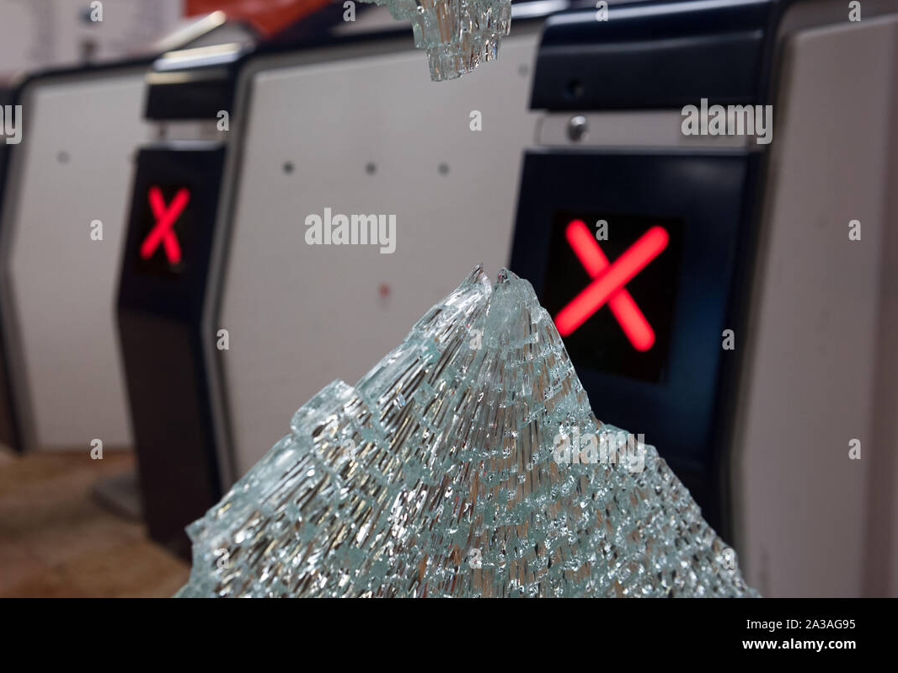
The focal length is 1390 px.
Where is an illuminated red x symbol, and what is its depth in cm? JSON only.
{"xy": [612, 283], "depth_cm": 145.8}
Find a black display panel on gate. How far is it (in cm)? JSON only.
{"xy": [170, 330], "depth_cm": 226.8}
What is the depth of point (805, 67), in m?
1.461
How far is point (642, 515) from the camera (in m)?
1.180
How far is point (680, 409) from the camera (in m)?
1.432
